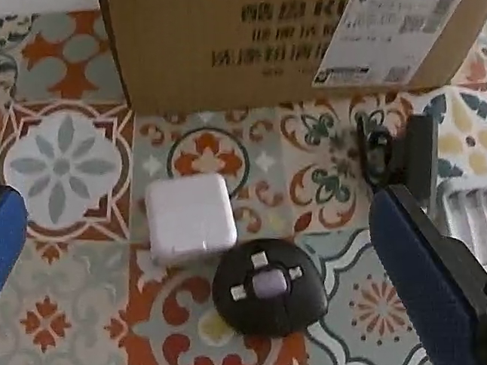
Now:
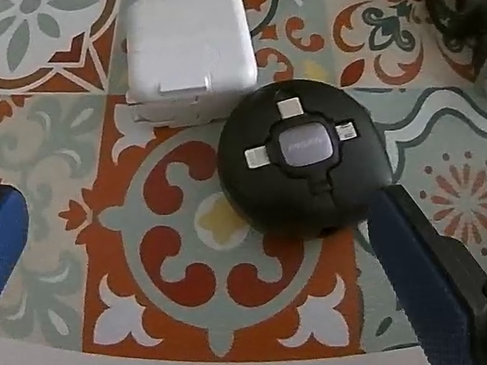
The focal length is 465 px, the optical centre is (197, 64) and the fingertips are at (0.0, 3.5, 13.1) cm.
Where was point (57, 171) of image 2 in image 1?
[99, 298]
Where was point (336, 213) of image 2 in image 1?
[290, 322]
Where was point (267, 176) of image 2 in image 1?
[244, 303]
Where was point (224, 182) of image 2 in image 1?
[215, 302]
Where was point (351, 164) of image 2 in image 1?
[299, 293]
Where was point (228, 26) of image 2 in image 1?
[217, 203]
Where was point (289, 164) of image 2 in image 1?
[259, 297]
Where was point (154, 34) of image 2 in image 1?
[166, 210]
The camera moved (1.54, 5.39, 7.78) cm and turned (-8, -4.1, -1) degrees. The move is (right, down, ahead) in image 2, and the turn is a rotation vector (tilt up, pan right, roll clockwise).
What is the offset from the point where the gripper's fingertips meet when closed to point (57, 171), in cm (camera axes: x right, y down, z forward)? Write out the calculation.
Same point in image 1: (99, 298)
Lens distortion: too large to triangulate
Depth ≈ 17.0 cm
Right of the camera ≈ -5.4 cm
Down from the camera ≈ 4.1 cm
From the fingertips = (right, down, depth) - fingertips = (-5.4, 4.1, 17.0) - (0.0, 3.5, 13.1) = (-5.4, 0.6, 3.9) cm
Between the fingers? no
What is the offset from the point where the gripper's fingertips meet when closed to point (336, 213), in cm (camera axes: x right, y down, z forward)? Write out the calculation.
Same point in image 1: (290, 322)
Lens distortion: too large to triangulate
Depth ≈ 13.0 cm
Right of the camera ≈ 4.2 cm
Down from the camera ≈ 4.5 cm
From the fingertips = (right, down, depth) - fingertips = (4.2, 4.5, 13.0) - (0.0, 3.5, 13.1) = (4.2, 1.0, -0.1) cm
Between the fingers? maybe
